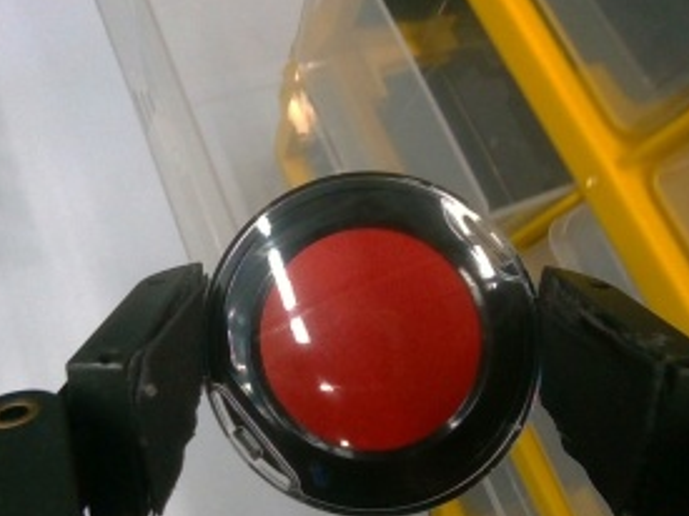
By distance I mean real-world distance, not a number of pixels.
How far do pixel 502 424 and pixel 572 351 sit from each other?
0.01 m

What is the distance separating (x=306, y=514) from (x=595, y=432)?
0.25 m

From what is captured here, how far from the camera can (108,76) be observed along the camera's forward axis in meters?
0.35

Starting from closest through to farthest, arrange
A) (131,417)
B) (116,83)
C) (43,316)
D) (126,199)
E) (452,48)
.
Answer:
(131,417)
(452,48)
(43,316)
(126,199)
(116,83)

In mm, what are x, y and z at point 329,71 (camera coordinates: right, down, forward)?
(-7, -86, 254)

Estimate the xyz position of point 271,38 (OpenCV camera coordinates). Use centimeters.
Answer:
(-5.3, -15.9, 39.8)

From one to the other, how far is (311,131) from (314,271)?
0.22m

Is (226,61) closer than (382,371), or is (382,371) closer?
(382,371)

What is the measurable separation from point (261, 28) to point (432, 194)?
356 mm

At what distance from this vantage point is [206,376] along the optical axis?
83 millimetres

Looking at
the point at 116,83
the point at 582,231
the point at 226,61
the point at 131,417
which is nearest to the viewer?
the point at 131,417

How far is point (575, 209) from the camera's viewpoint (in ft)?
0.51

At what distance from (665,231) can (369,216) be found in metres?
0.09

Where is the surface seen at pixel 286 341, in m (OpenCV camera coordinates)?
(-0.009, 0.013, 0.083)

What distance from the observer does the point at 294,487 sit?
0.08m

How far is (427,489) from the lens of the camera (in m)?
0.08

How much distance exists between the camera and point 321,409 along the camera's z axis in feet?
0.26

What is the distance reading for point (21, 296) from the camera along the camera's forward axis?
0.29 metres

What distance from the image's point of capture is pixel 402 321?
0.275 ft

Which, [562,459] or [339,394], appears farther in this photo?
[562,459]

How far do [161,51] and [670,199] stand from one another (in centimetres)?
13.2

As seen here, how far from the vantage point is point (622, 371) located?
72 mm
